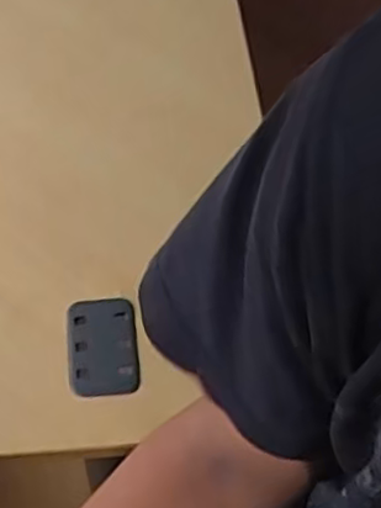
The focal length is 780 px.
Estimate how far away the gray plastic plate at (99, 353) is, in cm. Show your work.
Edges: (103, 299), (103, 396)
Real span ≈ 9.9 cm
Apparent span = 396 - 299 = 97 px
Depth = focal length * real span / apparent span = 780 * 9.9 / 97 = 79.6 cm
